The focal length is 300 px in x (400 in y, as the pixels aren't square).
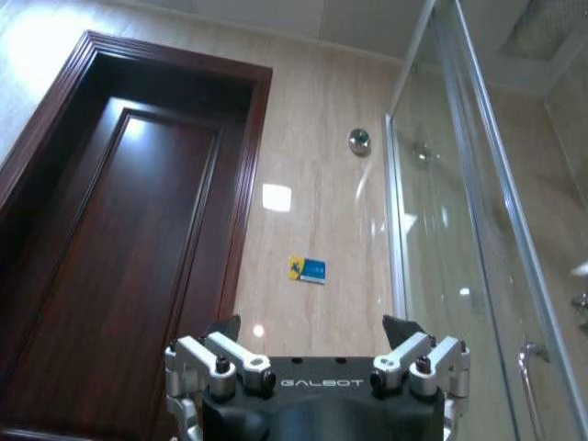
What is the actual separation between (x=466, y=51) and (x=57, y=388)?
135.0 centimetres

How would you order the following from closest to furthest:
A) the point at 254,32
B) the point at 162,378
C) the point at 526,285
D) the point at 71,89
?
the point at 526,285 → the point at 162,378 → the point at 71,89 → the point at 254,32

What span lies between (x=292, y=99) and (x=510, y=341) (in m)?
1.041

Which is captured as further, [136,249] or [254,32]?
[254,32]

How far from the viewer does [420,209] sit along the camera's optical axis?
102.4 cm

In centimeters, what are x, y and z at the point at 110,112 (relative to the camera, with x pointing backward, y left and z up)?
(-129.2, 81.6, 37.0)

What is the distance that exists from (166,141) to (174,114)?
0.119 metres

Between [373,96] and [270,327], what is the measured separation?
0.938 metres

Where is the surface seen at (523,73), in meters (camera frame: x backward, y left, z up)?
(-1.435, -1.095, 0.554)

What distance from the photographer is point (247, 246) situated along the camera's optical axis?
3.275ft

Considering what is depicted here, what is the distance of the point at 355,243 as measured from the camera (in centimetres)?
104.9

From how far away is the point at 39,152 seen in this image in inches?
40.63

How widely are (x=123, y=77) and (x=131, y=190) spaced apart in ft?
1.477

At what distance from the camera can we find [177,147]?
1261mm

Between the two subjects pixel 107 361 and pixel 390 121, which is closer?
pixel 107 361

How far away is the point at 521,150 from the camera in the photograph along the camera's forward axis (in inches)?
53.40

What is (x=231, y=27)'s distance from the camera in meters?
1.452

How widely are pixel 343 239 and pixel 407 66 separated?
1.808 feet

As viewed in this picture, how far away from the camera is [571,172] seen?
1331 millimetres

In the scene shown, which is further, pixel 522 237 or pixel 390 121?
pixel 390 121

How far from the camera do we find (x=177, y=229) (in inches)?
43.53

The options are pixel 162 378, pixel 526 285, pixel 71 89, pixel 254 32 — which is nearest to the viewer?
pixel 526 285

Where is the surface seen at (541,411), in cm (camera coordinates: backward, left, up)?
(-45.6, -37.6, -21.5)
